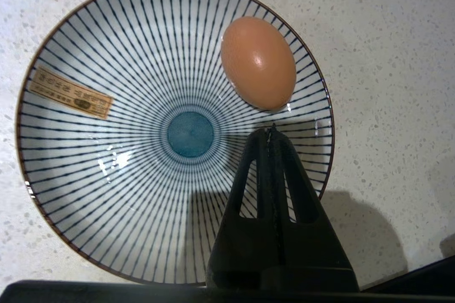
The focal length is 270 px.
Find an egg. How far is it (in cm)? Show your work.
Position in the image: (259, 62)
Opposite edges: (233, 21), (285, 104)
Apparent span = √((285 - 233)² + (104 - 21)²) = 98 px
True span ≈ 6.0 cm
Depth = focal length × true span / apparent span = 270 × 6.0 / 98 = 16.5 cm
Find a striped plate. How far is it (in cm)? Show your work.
Position in the image: (97, 176)
Opposite edges: (16, 142), (334, 142)
Apparent span = 334 - 16 = 318 px
True span ≈ 18.3 cm
Depth = focal length × true span / apparent span = 270 × 18.3 / 318 = 15.5 cm
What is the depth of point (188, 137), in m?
0.182
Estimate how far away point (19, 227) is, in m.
0.166
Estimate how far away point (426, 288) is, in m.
0.222
